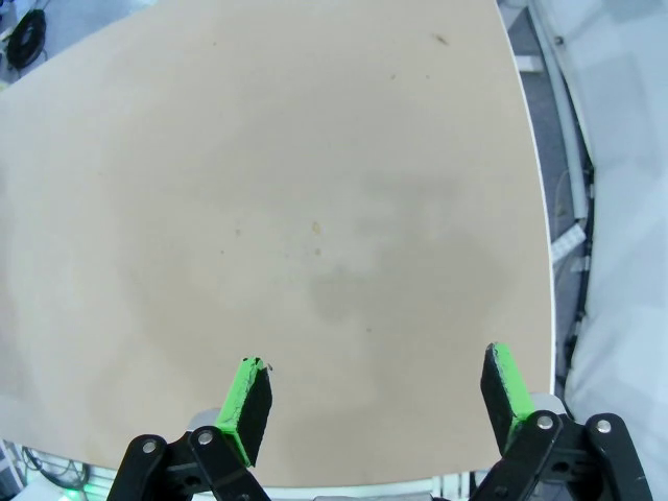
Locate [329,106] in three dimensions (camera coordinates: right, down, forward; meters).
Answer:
(-0.005, -0.146, 0.348)

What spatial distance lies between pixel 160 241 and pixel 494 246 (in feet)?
1.126

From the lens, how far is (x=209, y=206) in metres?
0.368

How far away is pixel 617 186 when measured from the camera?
35.30 inches

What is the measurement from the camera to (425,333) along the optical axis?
0.364 m

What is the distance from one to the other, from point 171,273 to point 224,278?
6.2 cm

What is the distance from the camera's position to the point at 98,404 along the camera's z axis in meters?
0.407

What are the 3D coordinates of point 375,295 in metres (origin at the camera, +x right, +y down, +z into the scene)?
(0.039, 0.037, 0.364)

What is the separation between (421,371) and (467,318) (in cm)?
7.1

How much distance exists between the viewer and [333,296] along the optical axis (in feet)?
1.206

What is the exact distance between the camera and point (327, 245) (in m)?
0.363

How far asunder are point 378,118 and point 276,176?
0.373 ft

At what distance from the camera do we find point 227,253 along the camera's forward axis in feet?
1.218

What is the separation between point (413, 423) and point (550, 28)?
1395 mm

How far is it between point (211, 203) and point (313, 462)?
0.307 metres

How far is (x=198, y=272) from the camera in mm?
376

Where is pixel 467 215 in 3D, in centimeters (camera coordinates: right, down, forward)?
(12.7, -4.1, 34.8)

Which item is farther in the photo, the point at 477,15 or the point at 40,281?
the point at 40,281

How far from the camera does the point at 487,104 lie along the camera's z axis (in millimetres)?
334

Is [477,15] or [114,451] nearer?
[477,15]

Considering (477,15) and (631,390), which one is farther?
(631,390)

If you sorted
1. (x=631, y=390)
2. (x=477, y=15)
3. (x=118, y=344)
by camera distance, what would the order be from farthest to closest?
1. (x=631, y=390)
2. (x=118, y=344)
3. (x=477, y=15)

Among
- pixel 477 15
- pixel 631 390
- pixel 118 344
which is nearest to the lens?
pixel 477 15
